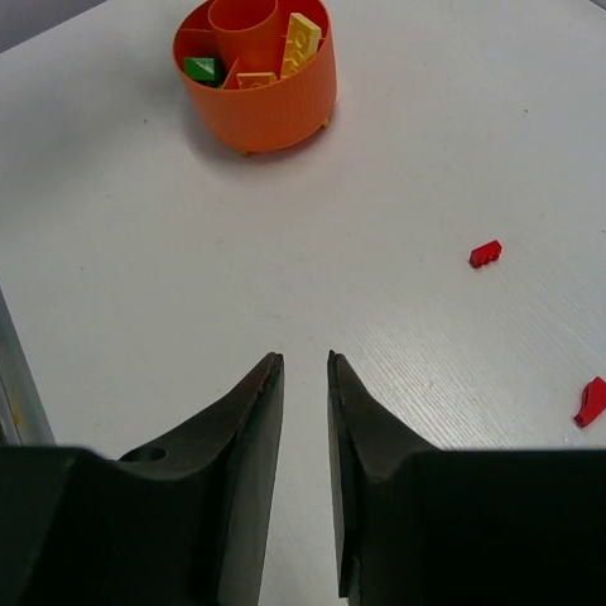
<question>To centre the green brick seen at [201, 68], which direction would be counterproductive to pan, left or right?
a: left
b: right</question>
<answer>b</answer>
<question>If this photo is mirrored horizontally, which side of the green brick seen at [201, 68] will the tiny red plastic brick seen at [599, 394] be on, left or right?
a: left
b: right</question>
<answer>a</answer>
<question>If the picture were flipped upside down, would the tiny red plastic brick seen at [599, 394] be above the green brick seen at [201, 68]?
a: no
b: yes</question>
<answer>b</answer>
